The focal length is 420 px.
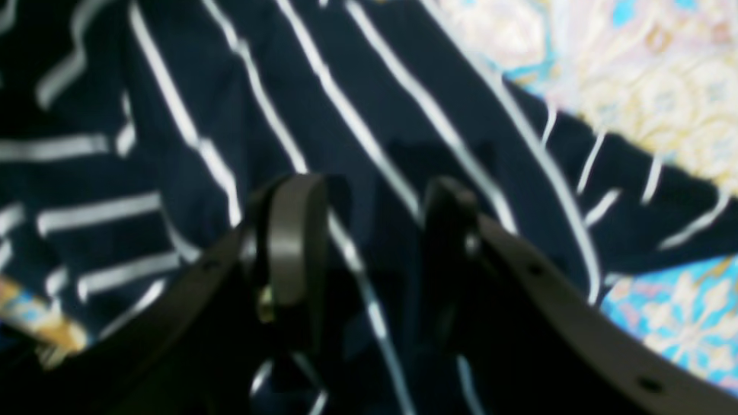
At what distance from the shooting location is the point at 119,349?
0.204 feet

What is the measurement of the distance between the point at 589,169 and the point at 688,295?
83 millimetres

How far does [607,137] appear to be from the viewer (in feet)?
0.624

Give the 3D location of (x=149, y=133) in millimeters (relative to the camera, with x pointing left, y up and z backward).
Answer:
(86, 29, -166)

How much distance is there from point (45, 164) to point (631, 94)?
247mm

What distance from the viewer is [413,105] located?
178 mm

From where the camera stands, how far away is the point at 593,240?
19.1cm

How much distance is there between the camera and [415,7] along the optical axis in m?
0.177

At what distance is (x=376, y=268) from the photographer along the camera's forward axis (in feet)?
0.573

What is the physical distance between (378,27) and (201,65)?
73 millimetres

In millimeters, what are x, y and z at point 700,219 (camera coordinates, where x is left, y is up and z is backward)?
(-160, -6, -199)

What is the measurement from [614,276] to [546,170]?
6.1cm

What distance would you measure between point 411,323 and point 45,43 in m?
0.179

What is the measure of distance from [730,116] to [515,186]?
4.51 inches

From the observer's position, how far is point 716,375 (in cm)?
20.5

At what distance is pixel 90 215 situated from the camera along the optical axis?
16.0 centimetres

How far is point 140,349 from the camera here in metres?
0.062

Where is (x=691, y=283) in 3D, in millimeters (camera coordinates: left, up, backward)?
(-157, -37, -200)
